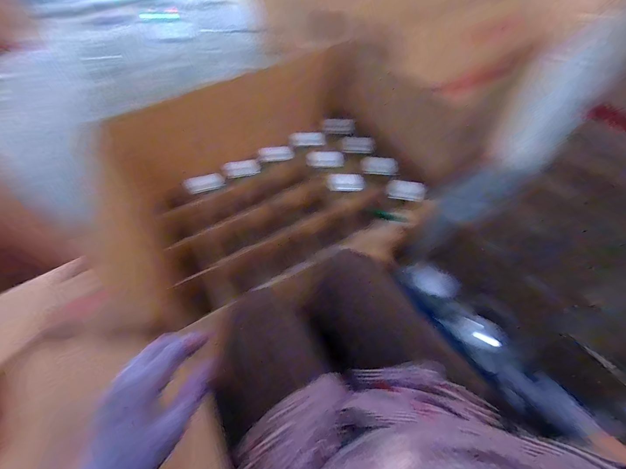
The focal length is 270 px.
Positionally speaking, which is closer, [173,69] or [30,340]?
[30,340]

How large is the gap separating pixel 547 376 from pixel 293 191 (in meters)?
0.686

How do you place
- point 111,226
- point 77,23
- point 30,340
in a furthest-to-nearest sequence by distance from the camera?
1. point 77,23
2. point 111,226
3. point 30,340

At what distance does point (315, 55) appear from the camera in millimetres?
1376

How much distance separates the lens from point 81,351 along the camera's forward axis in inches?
18.22

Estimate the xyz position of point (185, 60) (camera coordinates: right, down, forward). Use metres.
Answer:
(-1.003, -1.370, 2.090)

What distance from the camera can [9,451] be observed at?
0.358 metres

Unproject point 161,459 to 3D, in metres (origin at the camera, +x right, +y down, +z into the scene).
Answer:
(-0.134, 0.200, 0.236)

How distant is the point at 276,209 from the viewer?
76.4 cm

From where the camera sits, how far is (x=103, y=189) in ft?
2.035

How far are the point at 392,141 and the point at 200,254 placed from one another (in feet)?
3.950

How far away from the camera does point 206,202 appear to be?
2.527 feet

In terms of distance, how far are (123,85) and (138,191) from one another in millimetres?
1954

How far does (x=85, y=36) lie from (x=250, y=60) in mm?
1116

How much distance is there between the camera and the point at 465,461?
8.91 inches

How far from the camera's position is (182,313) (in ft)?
2.043

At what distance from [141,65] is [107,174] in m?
1.987

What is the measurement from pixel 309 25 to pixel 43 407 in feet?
6.162

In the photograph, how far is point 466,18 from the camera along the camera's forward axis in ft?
3.824

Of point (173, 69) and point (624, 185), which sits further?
point (173, 69)

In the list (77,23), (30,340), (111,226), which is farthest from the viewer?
(77,23)

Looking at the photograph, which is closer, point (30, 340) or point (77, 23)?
point (30, 340)

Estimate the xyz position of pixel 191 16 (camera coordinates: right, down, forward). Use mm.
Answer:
(-889, -1598, 1953)
